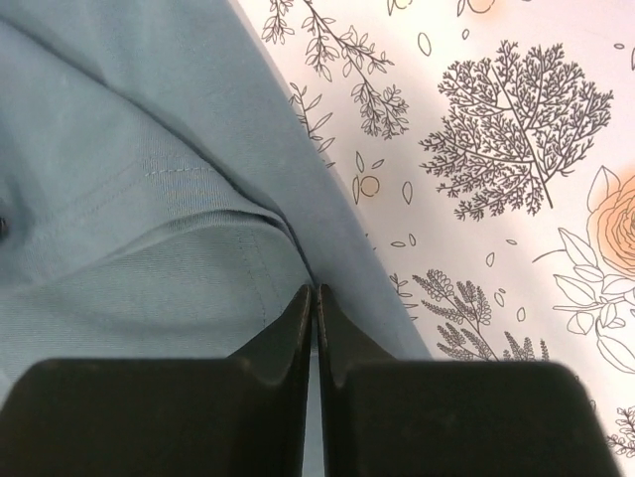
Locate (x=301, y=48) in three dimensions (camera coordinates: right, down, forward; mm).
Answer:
(-6, -70, 139)

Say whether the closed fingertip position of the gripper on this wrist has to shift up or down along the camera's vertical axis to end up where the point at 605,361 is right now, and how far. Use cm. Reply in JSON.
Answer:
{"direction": "down", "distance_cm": 2.6}

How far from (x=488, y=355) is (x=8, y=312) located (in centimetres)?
19.6

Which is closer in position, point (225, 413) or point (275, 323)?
point (225, 413)

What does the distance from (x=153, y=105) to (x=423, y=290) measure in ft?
0.405

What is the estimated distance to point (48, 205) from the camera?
15.4 cm

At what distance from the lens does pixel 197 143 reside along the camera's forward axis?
0.476 ft

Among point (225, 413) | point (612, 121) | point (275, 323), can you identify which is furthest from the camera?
point (612, 121)

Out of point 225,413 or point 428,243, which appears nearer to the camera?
point 225,413

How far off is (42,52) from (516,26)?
172mm

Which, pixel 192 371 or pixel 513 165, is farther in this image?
pixel 513 165

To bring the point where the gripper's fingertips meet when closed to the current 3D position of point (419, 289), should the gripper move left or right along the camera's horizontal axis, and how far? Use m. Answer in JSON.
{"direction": "right", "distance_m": 0.041}

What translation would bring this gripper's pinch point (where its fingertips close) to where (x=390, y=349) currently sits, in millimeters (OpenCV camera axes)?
(29, 22, 1)

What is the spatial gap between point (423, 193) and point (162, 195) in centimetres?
9.6

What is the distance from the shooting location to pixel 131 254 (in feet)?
0.500

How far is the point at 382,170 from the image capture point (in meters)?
0.144

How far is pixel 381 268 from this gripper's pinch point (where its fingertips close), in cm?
2.7

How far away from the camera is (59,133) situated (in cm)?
15.1

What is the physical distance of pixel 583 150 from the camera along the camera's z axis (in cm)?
13.4

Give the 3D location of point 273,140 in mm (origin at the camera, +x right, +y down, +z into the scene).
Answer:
(-16, -37, 141)

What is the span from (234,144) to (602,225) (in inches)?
5.33

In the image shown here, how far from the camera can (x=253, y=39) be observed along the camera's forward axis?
0.141 m

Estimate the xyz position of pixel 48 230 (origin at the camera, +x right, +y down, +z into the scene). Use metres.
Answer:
(-0.107, -0.005, 0.153)

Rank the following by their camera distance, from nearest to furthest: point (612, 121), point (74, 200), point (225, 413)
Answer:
point (225, 413) < point (612, 121) < point (74, 200)

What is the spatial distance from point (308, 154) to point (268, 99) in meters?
0.024

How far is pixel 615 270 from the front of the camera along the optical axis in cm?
14.0

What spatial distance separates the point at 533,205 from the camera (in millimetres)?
139
